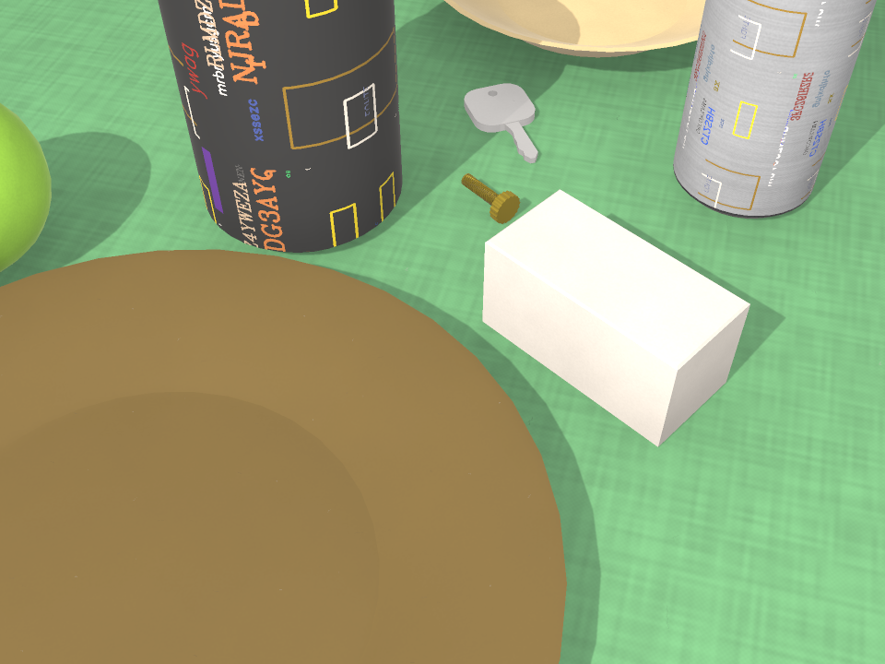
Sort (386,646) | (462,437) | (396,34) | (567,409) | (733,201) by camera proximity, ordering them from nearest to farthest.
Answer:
(386,646) → (462,437) → (567,409) → (733,201) → (396,34)

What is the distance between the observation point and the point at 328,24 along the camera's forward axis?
1.000ft

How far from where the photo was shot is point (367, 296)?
0.335 meters

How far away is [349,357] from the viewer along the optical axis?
32.5 centimetres

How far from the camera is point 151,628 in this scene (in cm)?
27.4

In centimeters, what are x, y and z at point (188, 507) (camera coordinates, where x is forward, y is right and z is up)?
(29.9, -7.3, -5.1)

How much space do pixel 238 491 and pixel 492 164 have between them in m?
0.173

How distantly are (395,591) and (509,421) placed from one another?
0.058 metres

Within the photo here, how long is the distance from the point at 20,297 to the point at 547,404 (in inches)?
6.85

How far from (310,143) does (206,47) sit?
0.044 m

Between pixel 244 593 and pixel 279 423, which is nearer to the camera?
pixel 244 593

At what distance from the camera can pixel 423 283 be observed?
14.33 inches

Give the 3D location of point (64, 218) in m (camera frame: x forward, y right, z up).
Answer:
(0.388, -0.142, 0.043)

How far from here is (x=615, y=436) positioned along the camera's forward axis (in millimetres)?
319

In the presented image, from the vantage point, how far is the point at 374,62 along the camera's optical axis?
0.328 meters

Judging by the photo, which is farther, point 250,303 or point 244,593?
point 250,303

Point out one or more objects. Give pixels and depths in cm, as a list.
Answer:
- key [503, 113]: 42.4 cm

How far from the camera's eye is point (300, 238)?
362 mm
